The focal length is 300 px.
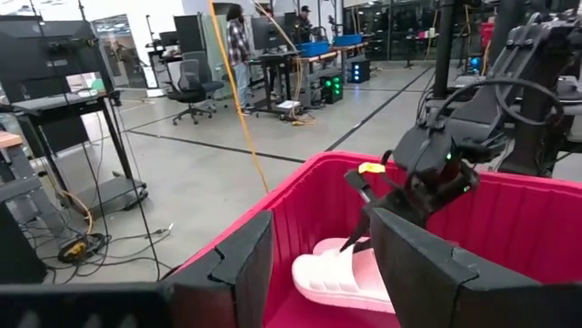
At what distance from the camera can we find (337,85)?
5187 mm

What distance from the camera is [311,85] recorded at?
507.8 cm

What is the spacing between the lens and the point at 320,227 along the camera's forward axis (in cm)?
61.8

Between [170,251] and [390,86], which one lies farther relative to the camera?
[390,86]

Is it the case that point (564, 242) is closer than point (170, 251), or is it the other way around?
point (564, 242)

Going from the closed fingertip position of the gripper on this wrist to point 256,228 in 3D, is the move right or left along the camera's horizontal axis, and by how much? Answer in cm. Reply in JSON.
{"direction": "left", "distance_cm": 2.1}

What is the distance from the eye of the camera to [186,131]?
443.5cm

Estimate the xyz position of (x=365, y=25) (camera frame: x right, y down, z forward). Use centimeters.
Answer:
(144.4, -284.8, 588.5)

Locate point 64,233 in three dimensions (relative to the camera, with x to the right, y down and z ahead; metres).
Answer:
(-1.736, 0.505, 2.204)

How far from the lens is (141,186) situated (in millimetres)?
2676

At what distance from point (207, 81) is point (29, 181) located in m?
3.532

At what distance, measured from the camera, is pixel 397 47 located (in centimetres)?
601.2

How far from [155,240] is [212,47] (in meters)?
4.260

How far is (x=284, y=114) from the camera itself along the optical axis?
465.4 centimetres

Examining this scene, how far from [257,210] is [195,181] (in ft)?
8.767

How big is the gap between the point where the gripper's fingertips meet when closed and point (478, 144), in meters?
0.348

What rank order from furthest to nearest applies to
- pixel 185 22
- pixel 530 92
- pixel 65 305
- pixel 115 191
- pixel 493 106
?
1. pixel 185 22
2. pixel 115 191
3. pixel 530 92
4. pixel 493 106
5. pixel 65 305

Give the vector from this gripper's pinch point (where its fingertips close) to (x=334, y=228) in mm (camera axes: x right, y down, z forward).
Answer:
(78, 112, 524)

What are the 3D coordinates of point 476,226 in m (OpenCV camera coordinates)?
(0.316, 0.102, 0.504)

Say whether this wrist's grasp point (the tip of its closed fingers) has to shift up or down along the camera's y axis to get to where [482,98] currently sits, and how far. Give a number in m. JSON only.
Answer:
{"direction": "up", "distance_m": 0.114}

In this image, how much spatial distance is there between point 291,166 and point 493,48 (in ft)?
7.233

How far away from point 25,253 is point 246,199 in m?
1.452

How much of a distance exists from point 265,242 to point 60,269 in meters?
2.485

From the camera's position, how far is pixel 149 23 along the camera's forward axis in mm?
5572

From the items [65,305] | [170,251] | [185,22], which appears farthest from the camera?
[185,22]

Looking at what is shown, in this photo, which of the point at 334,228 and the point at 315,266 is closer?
the point at 315,266

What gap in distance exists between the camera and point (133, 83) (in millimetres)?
5917
